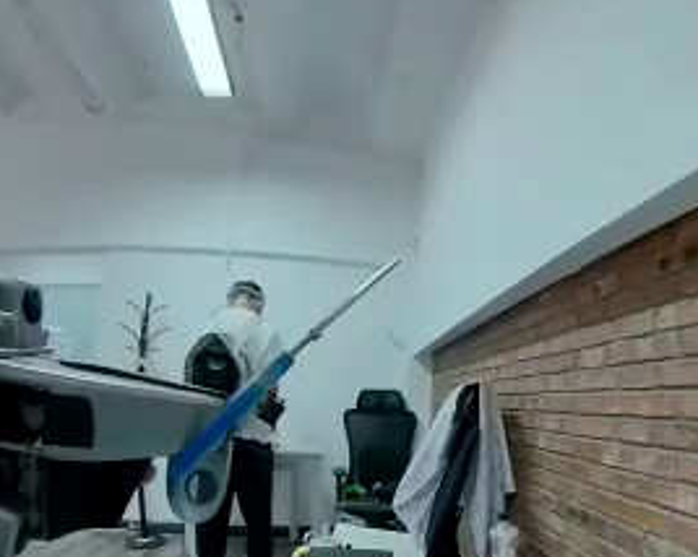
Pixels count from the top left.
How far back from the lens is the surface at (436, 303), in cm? Along the camera's viewing axis, the surface at (436, 303) is 232.5 cm out.
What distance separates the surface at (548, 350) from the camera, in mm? The distance from the camera to the surface at (548, 350) is 1110 mm.
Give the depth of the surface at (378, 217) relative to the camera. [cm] The surface at (378, 217) appears at a camera distance of 367.9 cm.
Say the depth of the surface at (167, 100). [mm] The camera is separated from the surface at (167, 100) by 3742 mm.
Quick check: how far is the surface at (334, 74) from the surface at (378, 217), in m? Straight-line distance, the surface at (334, 74) to the surface at (378, 217): 1.242 m.
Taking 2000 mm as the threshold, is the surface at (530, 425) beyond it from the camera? no
